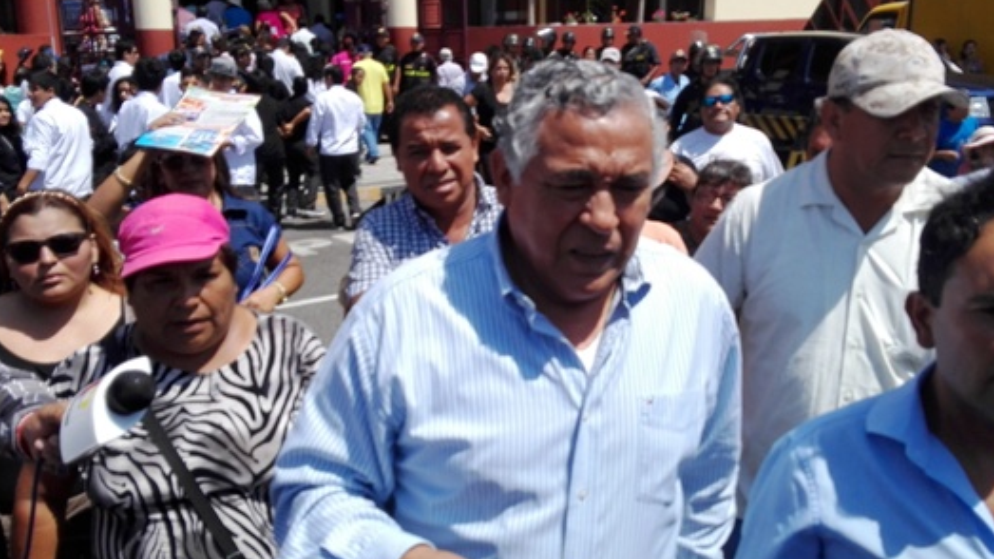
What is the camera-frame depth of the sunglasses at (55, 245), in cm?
156.3
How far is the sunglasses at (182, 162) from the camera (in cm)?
245.8
